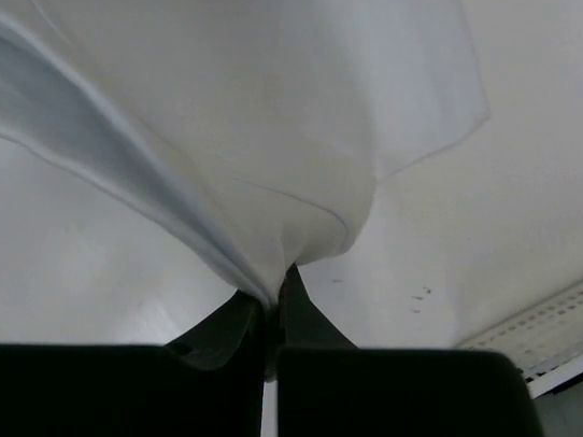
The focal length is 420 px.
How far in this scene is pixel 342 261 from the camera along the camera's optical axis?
1.157ft

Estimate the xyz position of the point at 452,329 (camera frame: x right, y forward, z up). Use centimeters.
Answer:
(15.4, 40.1, -10.6)

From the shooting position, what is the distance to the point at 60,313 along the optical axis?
322 mm

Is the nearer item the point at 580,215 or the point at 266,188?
the point at 266,188

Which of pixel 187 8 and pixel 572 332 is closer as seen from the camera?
pixel 187 8

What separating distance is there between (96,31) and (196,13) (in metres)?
0.063

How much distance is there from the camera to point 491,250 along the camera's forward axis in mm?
378

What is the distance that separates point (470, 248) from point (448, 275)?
0.031 metres

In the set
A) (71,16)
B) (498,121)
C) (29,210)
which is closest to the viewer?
(71,16)

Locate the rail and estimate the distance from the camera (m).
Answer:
(564, 327), 0.353 m

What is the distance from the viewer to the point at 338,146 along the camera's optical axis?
0.319 metres

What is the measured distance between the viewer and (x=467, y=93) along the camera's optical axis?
0.322 meters

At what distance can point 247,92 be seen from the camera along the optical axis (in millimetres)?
292

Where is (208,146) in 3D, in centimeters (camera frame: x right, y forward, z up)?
(-5.8, 29.3, 5.0)

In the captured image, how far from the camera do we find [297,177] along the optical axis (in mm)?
312

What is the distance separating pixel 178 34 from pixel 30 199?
0.151 meters

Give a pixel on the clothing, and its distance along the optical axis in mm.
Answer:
(264,89), 294 mm

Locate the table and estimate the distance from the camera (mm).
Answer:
[499, 208], 365 mm

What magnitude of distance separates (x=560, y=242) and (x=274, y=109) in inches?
11.71

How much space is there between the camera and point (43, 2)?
24.6 cm
